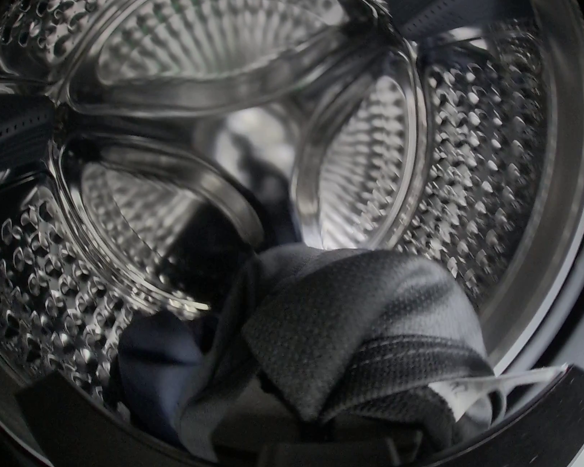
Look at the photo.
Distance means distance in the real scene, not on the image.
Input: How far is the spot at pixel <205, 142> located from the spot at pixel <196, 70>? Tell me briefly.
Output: I'd say 0.074 meters.
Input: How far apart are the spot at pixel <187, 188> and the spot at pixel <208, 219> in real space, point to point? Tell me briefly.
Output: Roughly 0.040 meters in a straight line.
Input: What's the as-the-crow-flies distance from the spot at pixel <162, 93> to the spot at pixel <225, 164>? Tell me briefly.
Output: I get 0.096 meters.
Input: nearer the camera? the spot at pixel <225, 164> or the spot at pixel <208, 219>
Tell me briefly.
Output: The spot at pixel <225, 164> is closest.
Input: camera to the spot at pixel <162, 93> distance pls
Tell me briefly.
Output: The depth is 0.130 meters.
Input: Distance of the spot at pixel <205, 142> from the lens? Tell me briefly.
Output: It's 0.157 meters away.
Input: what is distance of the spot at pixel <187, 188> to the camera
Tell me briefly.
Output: I'd estimate 0.174 meters.
